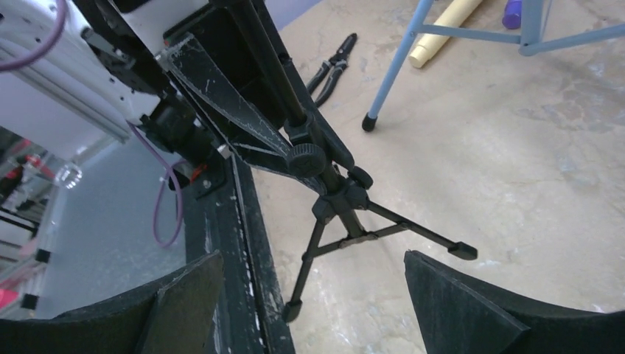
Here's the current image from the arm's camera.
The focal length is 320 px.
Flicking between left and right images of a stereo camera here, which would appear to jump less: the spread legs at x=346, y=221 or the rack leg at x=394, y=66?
the rack leg
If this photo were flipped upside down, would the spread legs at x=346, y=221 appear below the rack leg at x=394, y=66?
no
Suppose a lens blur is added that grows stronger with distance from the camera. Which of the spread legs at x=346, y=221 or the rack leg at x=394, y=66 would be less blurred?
the spread legs
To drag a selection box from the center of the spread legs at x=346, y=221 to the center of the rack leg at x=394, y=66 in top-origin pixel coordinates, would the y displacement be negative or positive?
negative
